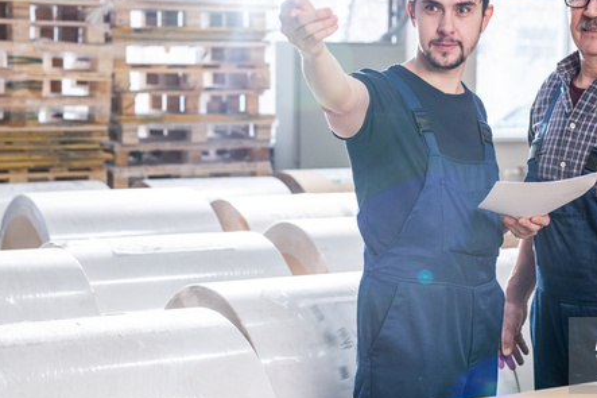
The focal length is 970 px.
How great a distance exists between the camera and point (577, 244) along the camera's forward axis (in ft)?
8.35

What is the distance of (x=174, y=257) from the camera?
3.47m

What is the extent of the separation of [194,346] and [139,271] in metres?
1.12

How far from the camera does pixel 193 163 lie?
626 centimetres

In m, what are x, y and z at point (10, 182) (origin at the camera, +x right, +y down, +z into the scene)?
(-1.69, -0.10, 5.79)

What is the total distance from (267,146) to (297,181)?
651 millimetres

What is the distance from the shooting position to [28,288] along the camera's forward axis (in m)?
2.99

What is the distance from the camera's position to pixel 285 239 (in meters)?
3.98

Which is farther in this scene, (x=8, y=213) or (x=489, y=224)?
(x=8, y=213)

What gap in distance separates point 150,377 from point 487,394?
0.84 meters

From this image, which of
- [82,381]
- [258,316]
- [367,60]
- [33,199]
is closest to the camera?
[82,381]

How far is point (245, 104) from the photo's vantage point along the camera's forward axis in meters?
6.52

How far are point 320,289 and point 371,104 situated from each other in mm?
803

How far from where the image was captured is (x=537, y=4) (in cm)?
955

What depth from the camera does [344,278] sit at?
3.02 metres

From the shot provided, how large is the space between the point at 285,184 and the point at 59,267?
295 cm

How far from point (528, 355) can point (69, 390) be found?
1529mm

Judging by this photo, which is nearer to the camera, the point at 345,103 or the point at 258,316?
the point at 345,103

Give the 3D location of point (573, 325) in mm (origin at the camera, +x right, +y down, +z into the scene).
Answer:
(736, 340, 2575)

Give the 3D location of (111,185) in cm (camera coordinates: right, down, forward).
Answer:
(-118, -9, 620)

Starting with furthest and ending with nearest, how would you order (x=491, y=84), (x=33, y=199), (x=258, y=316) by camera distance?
(x=491, y=84) > (x=33, y=199) > (x=258, y=316)

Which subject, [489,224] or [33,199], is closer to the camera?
[489,224]

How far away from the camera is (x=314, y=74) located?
2125 millimetres
